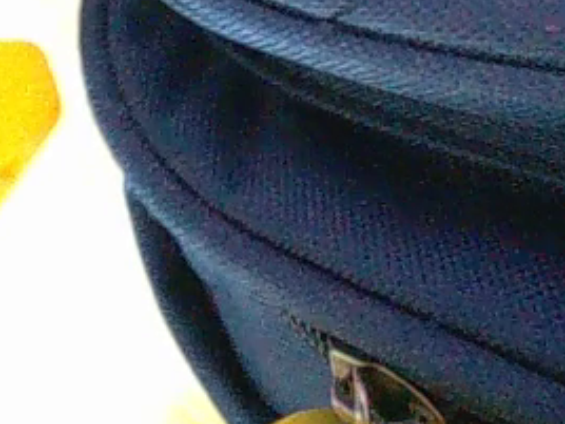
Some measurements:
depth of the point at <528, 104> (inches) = 3
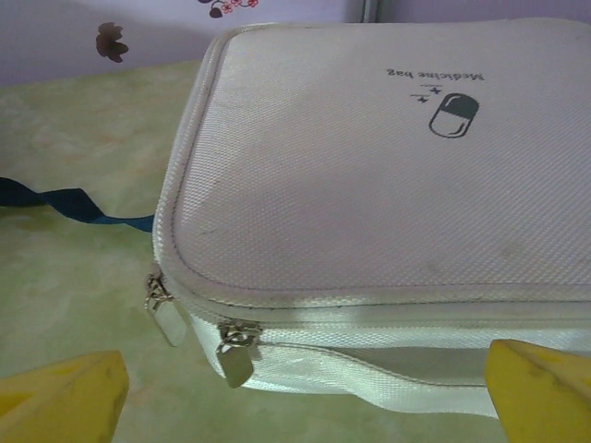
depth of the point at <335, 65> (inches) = 8
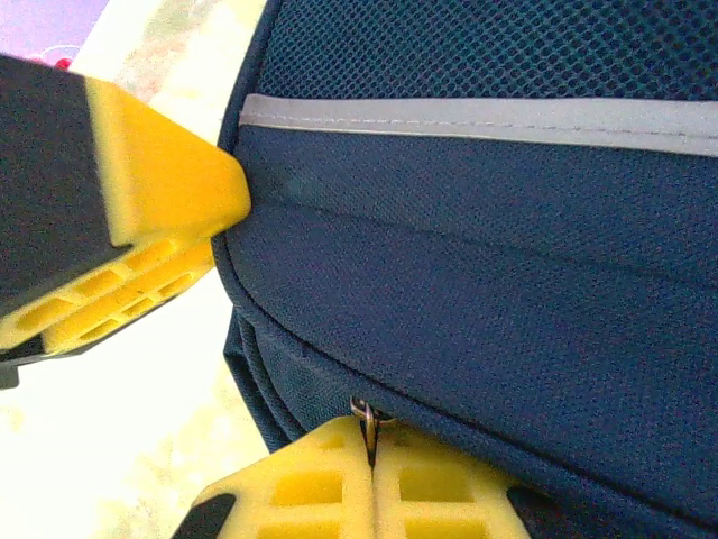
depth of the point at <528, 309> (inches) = 3
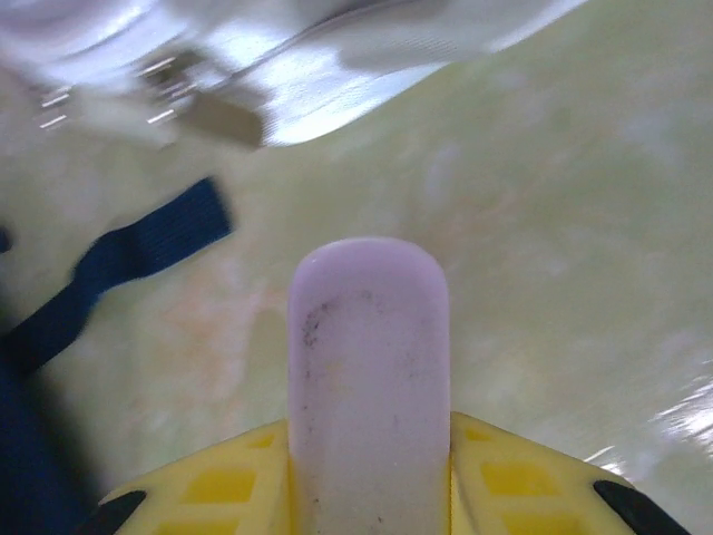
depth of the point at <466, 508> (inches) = 2
